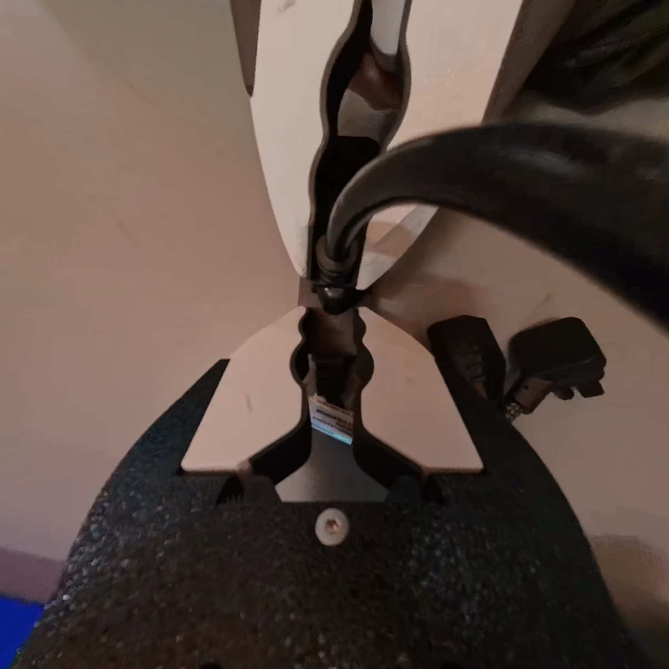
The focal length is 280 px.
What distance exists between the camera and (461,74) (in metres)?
0.074

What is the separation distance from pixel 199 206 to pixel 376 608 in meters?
0.204

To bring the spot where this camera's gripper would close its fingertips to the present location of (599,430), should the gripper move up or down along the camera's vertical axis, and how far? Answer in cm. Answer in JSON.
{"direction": "down", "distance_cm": 6.7}

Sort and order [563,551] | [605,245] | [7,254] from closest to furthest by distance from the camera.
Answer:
1. [605,245]
2. [563,551]
3. [7,254]

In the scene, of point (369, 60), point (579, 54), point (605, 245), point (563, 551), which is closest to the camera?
point (605, 245)

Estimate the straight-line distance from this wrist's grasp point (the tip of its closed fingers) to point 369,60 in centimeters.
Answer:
10.8

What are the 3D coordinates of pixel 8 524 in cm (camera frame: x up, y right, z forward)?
(-11.3, -19.4, 16.7)

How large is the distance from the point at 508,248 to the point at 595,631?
17.6 cm

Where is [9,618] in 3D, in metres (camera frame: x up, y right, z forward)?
(-0.152, -0.174, 0.150)

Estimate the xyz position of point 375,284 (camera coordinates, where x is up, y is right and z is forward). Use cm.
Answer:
(3.0, 2.5, 17.2)

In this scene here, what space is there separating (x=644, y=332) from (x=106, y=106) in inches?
14.28

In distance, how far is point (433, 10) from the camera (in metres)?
0.071

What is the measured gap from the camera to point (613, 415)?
6.46 inches

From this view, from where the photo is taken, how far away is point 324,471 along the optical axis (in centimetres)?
16.7

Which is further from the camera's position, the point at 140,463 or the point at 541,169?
the point at 140,463

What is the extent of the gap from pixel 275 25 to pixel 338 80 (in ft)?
0.069

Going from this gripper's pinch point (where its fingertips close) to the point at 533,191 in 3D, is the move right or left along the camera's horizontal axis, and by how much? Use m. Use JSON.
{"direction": "right", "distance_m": 0.020}

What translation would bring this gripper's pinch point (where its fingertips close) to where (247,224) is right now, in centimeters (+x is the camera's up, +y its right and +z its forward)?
(5.9, -5.4, 3.3)

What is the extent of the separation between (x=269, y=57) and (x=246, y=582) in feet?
0.404

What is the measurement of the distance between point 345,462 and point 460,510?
121 millimetres

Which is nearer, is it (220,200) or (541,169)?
(541,169)

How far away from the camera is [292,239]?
0.100 meters

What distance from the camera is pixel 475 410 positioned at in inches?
3.00

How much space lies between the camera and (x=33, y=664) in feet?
0.126

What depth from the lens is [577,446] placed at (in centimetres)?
16.4

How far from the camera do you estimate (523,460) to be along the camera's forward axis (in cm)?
6.4

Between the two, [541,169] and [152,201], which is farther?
[152,201]
